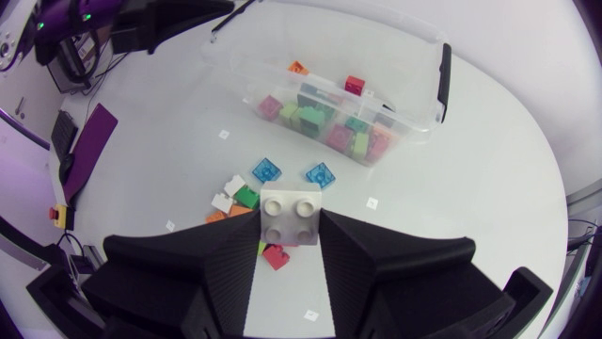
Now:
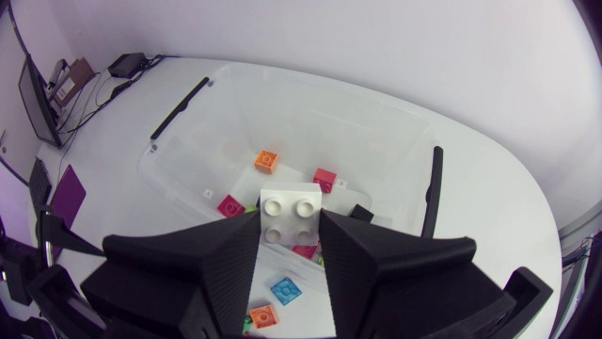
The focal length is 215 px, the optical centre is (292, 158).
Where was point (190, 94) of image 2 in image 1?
[246, 3]
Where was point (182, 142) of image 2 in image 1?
[237, 40]
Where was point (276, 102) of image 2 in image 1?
[316, 16]
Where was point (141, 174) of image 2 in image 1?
[204, 55]
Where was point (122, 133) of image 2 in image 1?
[158, 65]
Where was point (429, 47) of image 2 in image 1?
out of view
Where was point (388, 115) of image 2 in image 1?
[406, 25]
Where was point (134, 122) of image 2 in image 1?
[171, 55]
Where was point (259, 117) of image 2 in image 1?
[299, 30]
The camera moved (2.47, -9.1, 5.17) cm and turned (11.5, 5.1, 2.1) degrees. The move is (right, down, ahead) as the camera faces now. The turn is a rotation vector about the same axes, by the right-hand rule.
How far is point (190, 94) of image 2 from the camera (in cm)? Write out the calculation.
In image 1: (246, 3)
Lens distortion: too large to triangulate
Estimated depth ≈ 23.0 cm
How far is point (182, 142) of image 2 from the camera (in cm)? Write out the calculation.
In image 1: (237, 40)
Lens distortion: too large to triangulate
Estimated depth ≈ 23.5 cm
